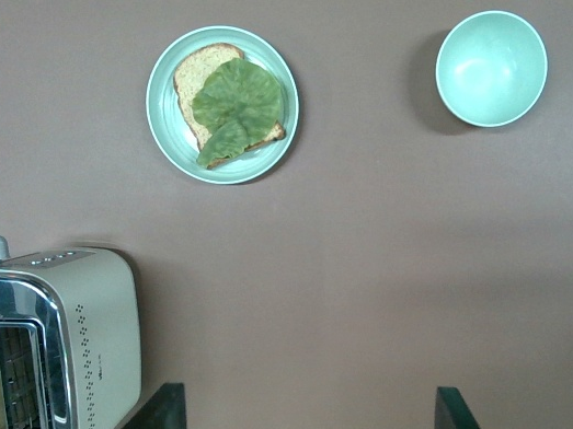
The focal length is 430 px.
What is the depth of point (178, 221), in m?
0.598
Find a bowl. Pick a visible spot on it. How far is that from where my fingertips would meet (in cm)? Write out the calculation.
Where the fingertips would meet: pixel (311, 410), depth ≈ 16.4 cm
Bowl: pixel (491, 61), depth ≈ 54.7 cm
Ahead = object depth - fingertip depth = 54.7 - 16.4 = 38.3 cm
Right of the fingertips ≈ 21.0 cm
Down from the fingertips ≈ -30.6 cm
Straight-line distance = sqrt(ahead^2 + right^2 + down^2) = sqrt(38.3^2 + 21.0^2 + (-30.6)^2) = 53.3 cm
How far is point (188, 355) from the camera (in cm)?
63.0
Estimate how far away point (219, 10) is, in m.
0.552
